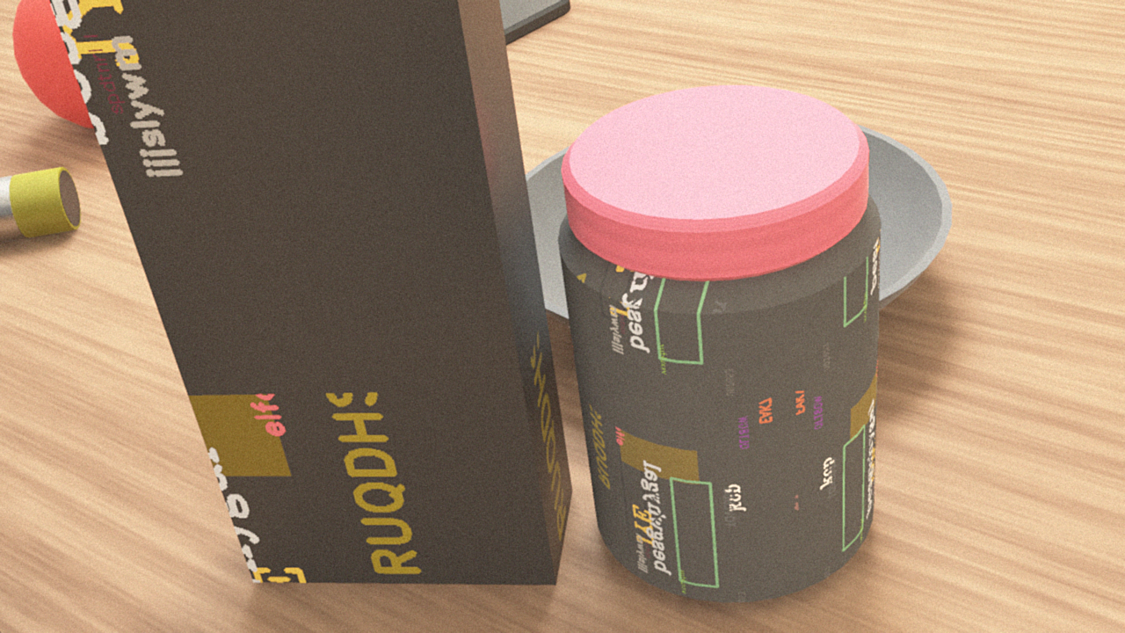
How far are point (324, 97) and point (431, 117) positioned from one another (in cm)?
2.2

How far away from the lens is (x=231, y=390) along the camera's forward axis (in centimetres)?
31.2

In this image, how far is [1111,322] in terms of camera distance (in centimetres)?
40.2

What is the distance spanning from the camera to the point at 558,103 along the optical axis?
0.58 m

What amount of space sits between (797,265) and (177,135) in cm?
13.3

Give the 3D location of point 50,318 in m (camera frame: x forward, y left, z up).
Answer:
(0.479, 0.189, -0.001)

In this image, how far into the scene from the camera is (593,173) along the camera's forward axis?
285mm

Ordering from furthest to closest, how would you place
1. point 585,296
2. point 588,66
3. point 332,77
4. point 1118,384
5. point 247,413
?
point 588,66 > point 1118,384 > point 247,413 > point 585,296 > point 332,77

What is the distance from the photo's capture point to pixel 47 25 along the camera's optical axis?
1.854 feet

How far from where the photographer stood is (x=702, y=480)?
0.973 ft

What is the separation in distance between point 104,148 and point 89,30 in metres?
0.03

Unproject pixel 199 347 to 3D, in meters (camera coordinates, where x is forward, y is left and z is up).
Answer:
(0.306, 0.086, -0.007)

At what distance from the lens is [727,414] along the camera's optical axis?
28.5 cm

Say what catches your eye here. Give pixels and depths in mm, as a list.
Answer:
- jar [725,337]: 273 mm

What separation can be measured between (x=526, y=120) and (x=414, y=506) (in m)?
0.28

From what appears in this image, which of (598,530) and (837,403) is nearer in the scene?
(837,403)

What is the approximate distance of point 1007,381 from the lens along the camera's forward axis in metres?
0.38

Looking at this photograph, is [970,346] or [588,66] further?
[588,66]
